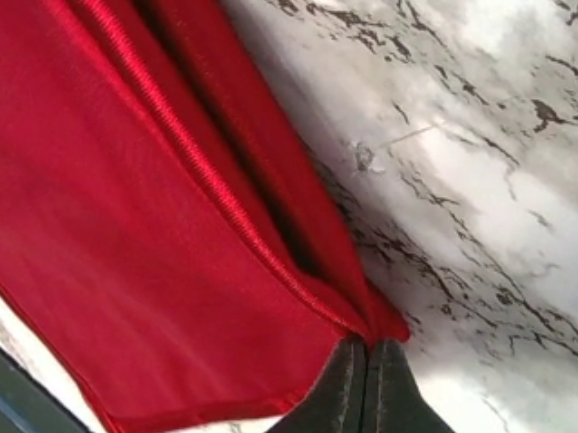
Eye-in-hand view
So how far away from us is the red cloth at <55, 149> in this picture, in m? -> 0.220 m
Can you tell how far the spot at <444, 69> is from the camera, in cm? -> 12.4 cm
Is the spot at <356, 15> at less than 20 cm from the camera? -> Yes
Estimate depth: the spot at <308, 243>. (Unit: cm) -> 15.5 cm
